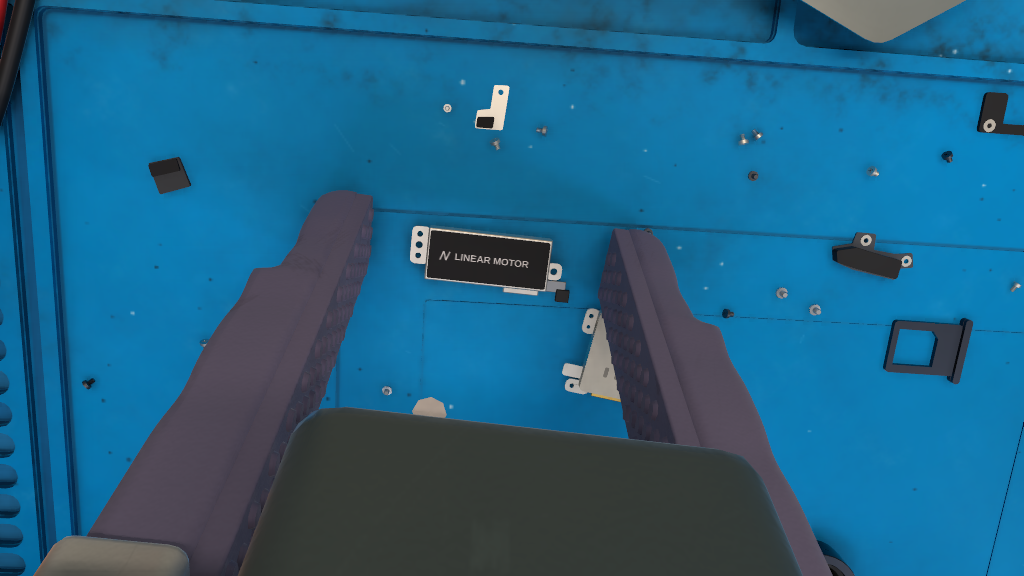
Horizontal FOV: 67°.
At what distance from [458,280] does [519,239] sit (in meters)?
0.016

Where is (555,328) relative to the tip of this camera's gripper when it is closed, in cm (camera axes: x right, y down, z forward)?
(1.5, 1.8, 0.8)

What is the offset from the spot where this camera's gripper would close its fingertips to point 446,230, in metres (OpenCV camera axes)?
(-0.009, -0.003, -0.002)

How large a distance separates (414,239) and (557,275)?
0.032 metres

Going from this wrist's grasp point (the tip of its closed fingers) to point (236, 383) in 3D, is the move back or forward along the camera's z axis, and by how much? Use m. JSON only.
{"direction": "back", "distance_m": 0.068}

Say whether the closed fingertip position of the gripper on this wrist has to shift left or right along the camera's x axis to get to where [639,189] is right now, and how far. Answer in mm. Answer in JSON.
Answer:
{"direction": "right", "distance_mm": 33}

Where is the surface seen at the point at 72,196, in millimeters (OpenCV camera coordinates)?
(-93, -19, 164)

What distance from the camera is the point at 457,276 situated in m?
0.169

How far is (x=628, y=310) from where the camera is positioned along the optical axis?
0.465 ft

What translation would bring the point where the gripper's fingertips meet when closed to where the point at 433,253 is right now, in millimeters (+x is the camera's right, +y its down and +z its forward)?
(-12, 2, -1)

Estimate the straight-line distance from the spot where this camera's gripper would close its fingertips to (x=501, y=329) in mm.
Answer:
20

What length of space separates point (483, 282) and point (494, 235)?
1.1 centimetres

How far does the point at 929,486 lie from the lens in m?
0.190

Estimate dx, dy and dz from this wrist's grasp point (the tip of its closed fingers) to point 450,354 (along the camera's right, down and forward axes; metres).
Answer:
(-0.009, 0.024, 0.008)

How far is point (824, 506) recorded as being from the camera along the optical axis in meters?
0.190

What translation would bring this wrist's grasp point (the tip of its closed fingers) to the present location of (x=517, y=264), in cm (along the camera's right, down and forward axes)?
(0.6, 0.4, 0.0)

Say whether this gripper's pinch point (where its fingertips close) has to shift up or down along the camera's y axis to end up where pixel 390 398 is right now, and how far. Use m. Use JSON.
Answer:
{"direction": "down", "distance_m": 0.035}

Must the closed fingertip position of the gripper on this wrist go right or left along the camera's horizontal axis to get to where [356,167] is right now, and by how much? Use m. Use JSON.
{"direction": "left", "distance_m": 0.028}

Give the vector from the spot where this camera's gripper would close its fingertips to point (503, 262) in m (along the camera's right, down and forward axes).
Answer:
(0.003, 0.004, 0.000)

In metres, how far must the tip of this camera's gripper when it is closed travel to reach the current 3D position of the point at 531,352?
0.027
